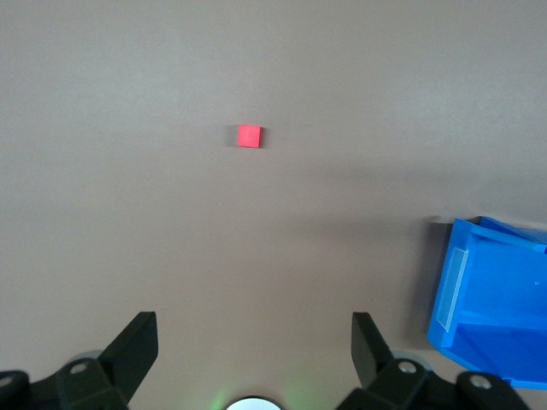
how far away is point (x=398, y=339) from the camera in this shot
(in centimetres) About 66.4 cm.
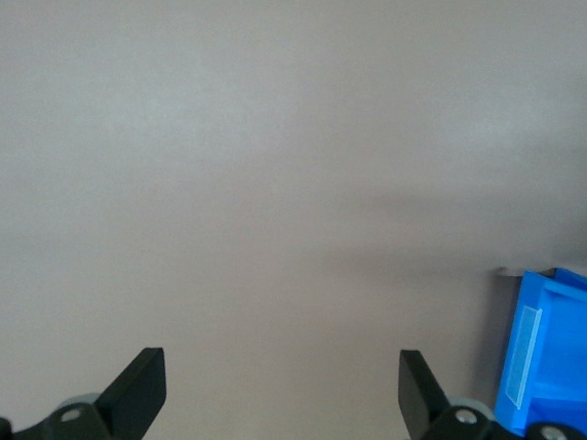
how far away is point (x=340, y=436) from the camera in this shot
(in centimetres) About 65.6 cm.
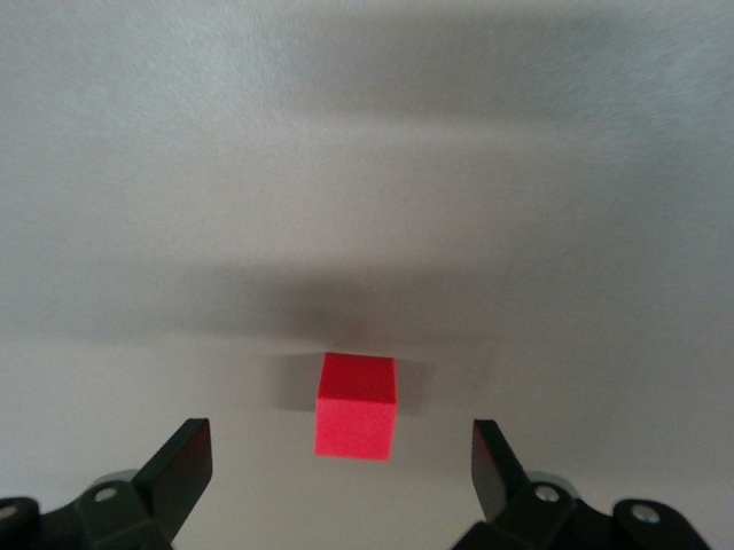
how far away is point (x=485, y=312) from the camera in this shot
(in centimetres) About 20.6 cm.
